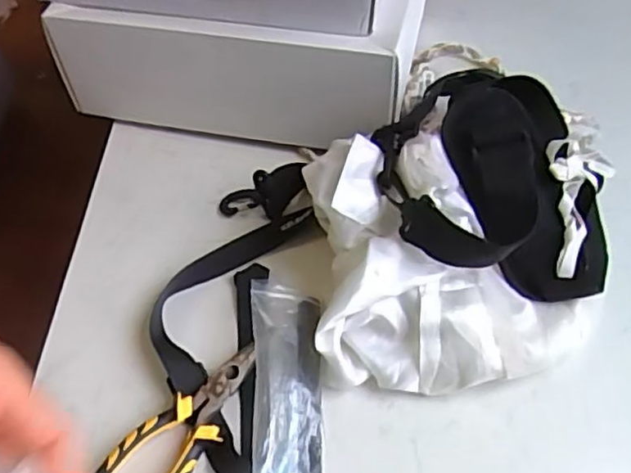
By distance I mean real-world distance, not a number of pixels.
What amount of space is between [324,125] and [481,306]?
25.1 cm

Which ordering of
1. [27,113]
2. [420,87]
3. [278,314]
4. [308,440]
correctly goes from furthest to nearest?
[27,113]
[420,87]
[278,314]
[308,440]

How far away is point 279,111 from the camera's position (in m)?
0.651

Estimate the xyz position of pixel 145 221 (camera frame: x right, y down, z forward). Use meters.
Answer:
(-0.171, -0.015, 0.640)

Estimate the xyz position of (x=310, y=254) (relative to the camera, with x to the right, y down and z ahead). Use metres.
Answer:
(-0.005, 0.017, 0.605)

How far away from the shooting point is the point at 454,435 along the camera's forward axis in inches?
20.08

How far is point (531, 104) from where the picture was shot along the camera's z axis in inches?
21.50

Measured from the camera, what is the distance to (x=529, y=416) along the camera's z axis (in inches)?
20.24

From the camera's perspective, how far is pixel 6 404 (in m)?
0.225

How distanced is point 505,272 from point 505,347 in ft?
0.204

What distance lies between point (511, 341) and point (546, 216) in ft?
0.348

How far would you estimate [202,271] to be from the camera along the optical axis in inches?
23.49

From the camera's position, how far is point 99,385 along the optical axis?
1.728ft

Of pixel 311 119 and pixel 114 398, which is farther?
pixel 311 119

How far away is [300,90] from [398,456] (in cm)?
34.8

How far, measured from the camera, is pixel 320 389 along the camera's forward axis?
510 millimetres

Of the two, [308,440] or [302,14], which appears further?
[302,14]

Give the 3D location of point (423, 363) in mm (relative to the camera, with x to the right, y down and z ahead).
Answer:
(86, 101, 509)

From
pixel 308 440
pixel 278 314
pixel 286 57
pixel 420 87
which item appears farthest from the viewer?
pixel 420 87

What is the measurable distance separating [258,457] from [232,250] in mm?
208

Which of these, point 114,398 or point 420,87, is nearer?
point 114,398

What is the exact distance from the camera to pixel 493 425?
51.2cm

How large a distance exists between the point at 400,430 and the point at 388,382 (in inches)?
1.52
